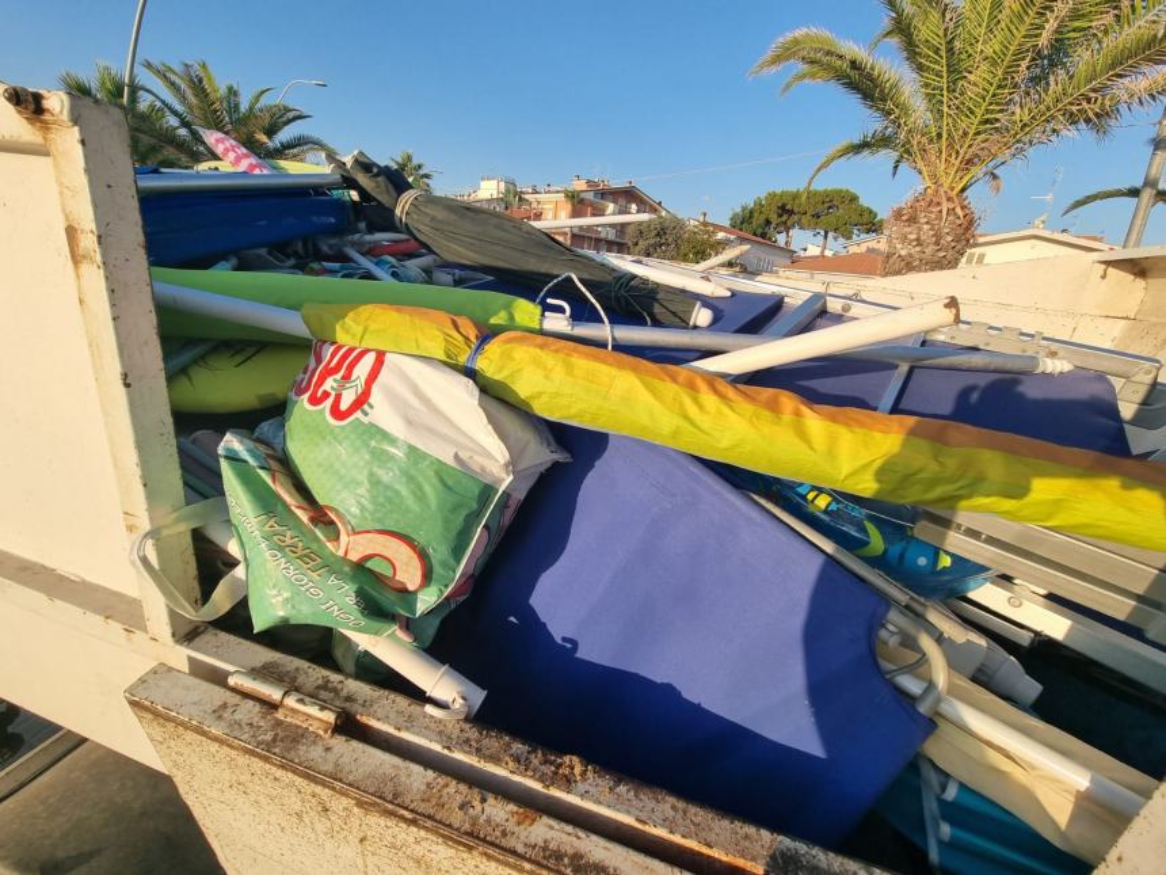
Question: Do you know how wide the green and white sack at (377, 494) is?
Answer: 42.4 cm or so.

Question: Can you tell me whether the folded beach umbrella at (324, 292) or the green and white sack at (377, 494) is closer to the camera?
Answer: The closer one is the green and white sack.

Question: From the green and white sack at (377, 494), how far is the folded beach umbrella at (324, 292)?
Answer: About 46.6 cm apart.

